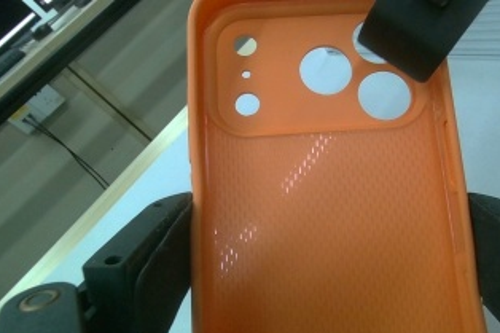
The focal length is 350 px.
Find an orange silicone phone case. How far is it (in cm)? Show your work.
Location: (335, 282)
Opposite edges: (195, 193), (464, 188)
Apparent size = √((464 − 195)² + (193 − 188)²) = 269 px
True size ≈ 6.8 cm
Distance from the camera = focal length × true size ÷ apparent size = 350 × 6.8 ÷ 269 = 8.8 cm
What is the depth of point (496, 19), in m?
0.258
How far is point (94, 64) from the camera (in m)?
1.256
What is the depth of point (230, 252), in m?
0.089
